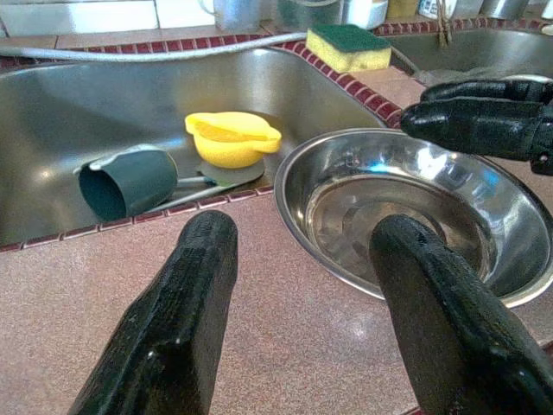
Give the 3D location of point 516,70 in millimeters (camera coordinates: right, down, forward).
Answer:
(451, -264, 659)

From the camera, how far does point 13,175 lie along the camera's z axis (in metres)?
0.415

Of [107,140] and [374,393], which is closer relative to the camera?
[374,393]

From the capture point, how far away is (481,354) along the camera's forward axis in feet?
0.193

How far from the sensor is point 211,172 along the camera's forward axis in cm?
49.3

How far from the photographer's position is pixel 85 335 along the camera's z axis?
0.158m

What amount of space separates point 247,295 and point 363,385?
68 millimetres

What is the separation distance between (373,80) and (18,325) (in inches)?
15.25

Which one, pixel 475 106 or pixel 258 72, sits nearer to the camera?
pixel 475 106

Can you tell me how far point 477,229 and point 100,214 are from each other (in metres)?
0.401

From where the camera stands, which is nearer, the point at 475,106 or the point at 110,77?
the point at 475,106

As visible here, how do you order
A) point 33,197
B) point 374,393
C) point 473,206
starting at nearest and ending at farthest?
point 374,393
point 473,206
point 33,197

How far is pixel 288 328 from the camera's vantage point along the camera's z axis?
6.49 inches

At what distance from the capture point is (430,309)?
2.82 inches

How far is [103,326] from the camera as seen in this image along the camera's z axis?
0.161m

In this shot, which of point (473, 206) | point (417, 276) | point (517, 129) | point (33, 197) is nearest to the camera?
point (417, 276)

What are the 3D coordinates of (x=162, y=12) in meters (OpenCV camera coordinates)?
(-0.176, -0.290, 0.509)

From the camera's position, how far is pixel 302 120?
1.639 ft

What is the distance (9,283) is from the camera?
0.177 metres

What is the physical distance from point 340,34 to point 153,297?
452mm

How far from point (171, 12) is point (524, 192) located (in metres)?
0.521

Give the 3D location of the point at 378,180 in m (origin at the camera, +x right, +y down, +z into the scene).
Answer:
(0.070, -0.020, 0.248)

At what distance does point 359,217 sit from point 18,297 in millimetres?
193
